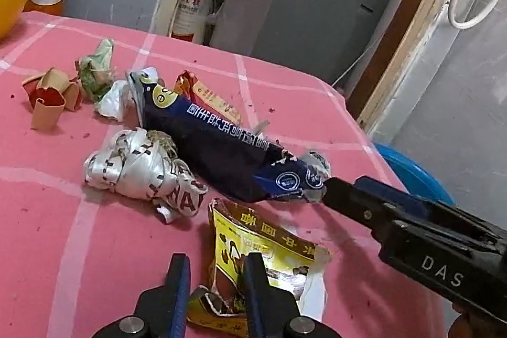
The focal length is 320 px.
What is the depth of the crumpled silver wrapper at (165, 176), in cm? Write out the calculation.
Physical size ≈ 5.4 cm
Opposite edges: (101, 148), (204, 194)
Apparent size = √((204 − 101)² + (194 − 148)²) = 113 px
Distance = focal length × physical size / apparent size = 320 × 5.4 / 113 = 15.3 cm
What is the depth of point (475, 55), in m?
0.664
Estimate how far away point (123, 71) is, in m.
0.264
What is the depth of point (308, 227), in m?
0.184
